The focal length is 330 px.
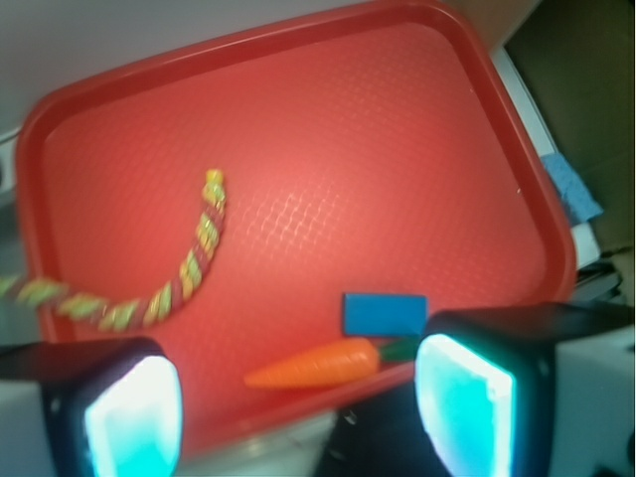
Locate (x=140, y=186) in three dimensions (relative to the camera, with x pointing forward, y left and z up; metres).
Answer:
(0.255, 0.128, 0.045)

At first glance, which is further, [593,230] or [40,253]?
[593,230]

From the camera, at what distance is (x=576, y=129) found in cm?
26.8

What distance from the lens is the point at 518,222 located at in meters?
0.27

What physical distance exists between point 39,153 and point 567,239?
1.446ft

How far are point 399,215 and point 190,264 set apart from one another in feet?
0.55

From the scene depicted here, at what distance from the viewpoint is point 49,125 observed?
0.850ft

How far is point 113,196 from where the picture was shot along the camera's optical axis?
253 mm

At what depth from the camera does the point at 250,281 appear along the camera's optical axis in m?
0.25

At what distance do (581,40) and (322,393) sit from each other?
347mm

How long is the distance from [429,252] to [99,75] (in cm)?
31.2

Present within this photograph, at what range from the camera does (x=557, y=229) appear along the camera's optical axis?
10.04 inches

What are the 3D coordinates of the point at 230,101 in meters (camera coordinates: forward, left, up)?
(0.270, 0.060, 0.118)

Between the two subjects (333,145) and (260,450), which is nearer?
(260,450)

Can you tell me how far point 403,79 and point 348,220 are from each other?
0.453 feet

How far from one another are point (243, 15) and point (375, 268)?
0.24m

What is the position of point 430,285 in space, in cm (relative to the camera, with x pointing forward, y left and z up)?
(25.4, -10.0, -3.3)

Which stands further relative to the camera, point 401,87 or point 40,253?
point 401,87

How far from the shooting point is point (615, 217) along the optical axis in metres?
0.26

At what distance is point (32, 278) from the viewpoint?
9.06 inches

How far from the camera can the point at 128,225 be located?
0.25m
